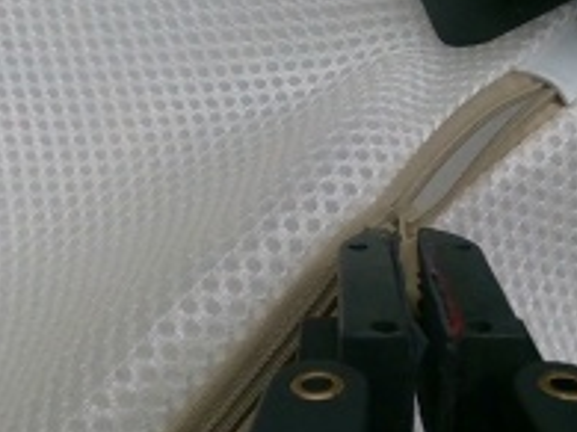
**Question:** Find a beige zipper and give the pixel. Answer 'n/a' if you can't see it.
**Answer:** (483, 140)

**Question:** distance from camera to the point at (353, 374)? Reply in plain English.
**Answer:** It's roughly 7.2 cm from the lens.

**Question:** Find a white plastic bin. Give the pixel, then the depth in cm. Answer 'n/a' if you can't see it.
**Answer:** n/a

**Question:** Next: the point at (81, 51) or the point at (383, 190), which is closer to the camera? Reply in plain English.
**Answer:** Pretty sure it's the point at (383, 190).

